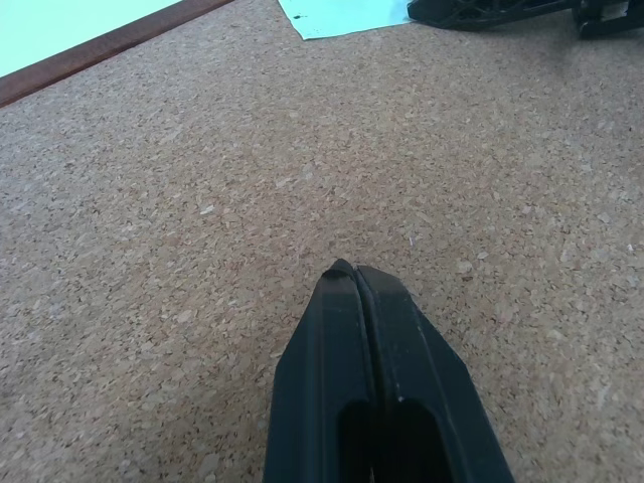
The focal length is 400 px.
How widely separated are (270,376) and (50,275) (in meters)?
0.070

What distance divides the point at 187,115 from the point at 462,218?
0.355 ft

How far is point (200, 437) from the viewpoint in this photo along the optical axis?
85 millimetres

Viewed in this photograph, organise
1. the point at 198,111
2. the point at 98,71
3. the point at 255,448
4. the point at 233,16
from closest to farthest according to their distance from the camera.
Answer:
the point at 255,448, the point at 198,111, the point at 98,71, the point at 233,16

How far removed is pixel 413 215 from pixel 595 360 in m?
0.059

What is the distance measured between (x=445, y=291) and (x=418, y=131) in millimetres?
66

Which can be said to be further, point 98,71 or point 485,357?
point 98,71

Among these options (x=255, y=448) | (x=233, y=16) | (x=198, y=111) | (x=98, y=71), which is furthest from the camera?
(x=233, y=16)

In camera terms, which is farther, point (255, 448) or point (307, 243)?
point (307, 243)

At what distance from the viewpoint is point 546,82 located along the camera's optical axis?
6.34 inches

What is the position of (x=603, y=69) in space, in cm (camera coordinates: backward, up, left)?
(-16.6, 7.4, -11.9)

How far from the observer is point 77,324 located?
0.102 meters

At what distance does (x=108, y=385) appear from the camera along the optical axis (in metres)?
0.092

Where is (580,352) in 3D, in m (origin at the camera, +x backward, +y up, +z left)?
(-0.095, -0.026, -0.062)

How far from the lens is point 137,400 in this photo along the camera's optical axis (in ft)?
0.295

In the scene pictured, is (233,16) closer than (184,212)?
No

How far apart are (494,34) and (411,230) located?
129 millimetres

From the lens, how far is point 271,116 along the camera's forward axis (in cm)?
15.1

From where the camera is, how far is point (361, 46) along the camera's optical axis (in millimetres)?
181

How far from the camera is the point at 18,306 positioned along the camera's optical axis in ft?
0.346

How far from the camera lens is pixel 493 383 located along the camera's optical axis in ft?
0.297

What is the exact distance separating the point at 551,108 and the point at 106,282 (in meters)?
0.165

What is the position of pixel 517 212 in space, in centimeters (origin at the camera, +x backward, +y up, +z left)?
(-12.1, 1.0, -6.0)
